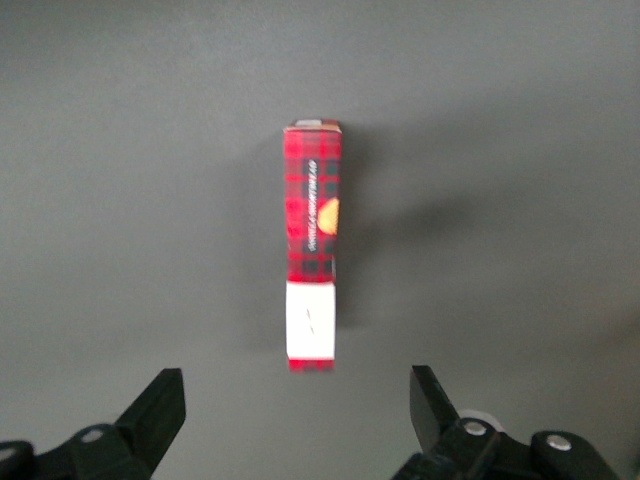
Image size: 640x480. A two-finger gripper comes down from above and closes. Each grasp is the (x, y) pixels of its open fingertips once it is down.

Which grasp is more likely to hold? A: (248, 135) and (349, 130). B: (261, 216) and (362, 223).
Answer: B

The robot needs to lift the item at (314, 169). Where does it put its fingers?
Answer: [[278, 248], [345, 249]]

